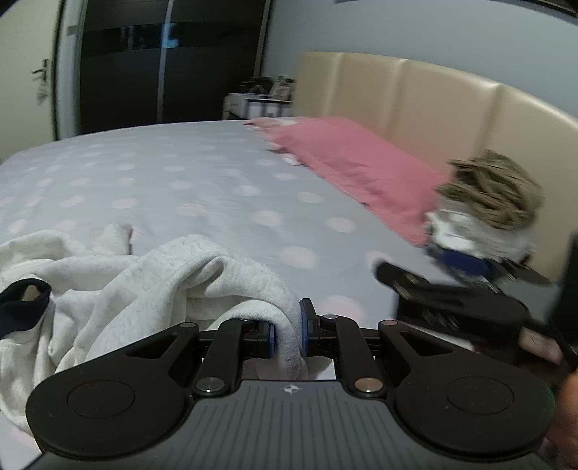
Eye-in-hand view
Input: Which is nearer in depth, pixel (151, 105) or pixel (326, 15)? Answer in a sentence.
Output: Out of pixel (151, 105) and pixel (326, 15), closest to the camera is pixel (326, 15).
Input: Report the point-to-point distance between pixel (406, 115) and pixel (502, 233). Answer in a sentence.
Output: A straight line from pixel (406, 115) to pixel (502, 233) would be 0.75 m long.
Input: Check whether pixel (502, 233) lies at a greater depth than pixel (178, 120). Return a boolean.
Output: False
Input: Pixel (477, 147) closer than 0.35 m to the lens? Return a boolean.
Output: False
